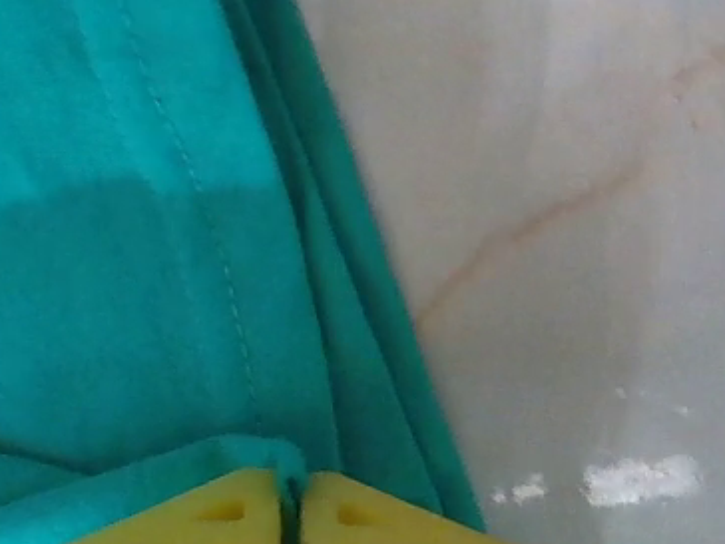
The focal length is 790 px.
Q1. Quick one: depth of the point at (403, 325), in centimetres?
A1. It's roughly 10.6 cm from the lens.

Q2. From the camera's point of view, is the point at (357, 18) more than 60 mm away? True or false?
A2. True.

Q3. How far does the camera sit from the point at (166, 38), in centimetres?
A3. About 9.7 cm from the camera.

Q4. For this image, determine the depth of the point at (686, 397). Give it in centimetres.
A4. The depth is 11.0 cm.

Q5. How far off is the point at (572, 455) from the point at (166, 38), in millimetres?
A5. 79 mm or so.

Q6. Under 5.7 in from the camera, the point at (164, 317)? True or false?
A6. True.

